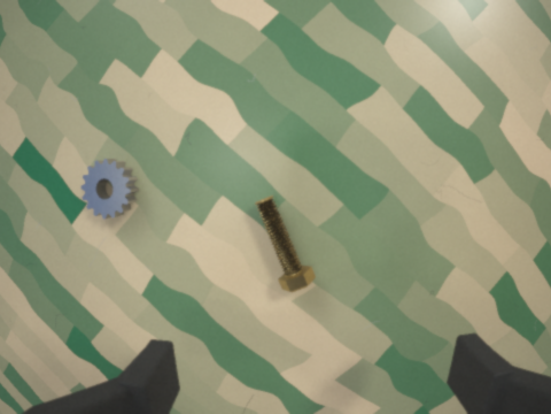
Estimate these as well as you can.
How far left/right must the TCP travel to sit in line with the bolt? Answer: That's 0.011 m left.
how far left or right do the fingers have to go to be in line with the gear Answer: Close to 0.090 m left.
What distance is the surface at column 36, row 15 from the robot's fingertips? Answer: 0.211 m away.
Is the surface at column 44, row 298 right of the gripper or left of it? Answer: The answer is left.
